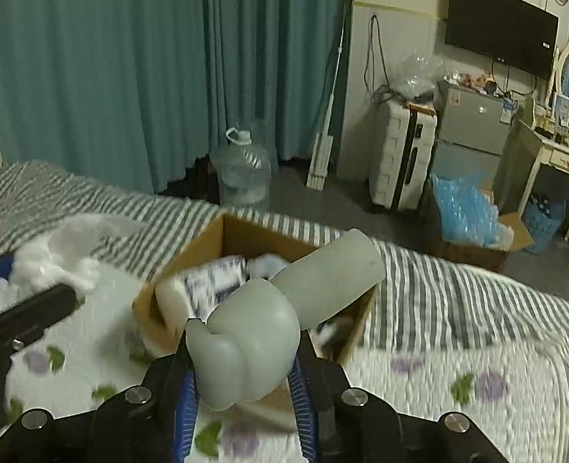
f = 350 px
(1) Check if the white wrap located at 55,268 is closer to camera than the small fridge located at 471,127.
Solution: yes
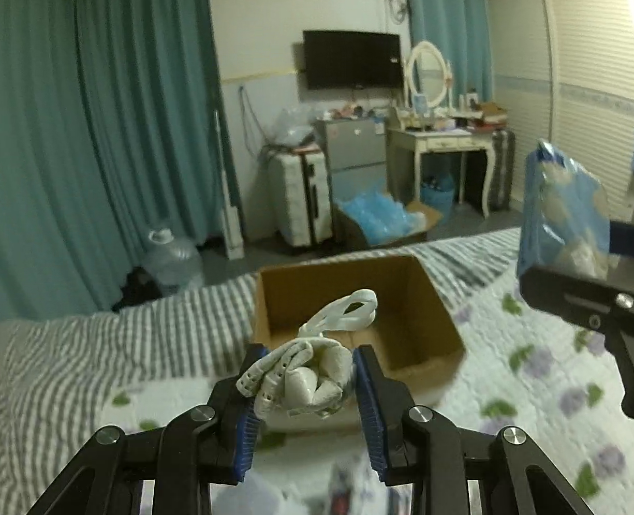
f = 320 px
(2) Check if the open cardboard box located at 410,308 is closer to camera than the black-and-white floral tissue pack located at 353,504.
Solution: no
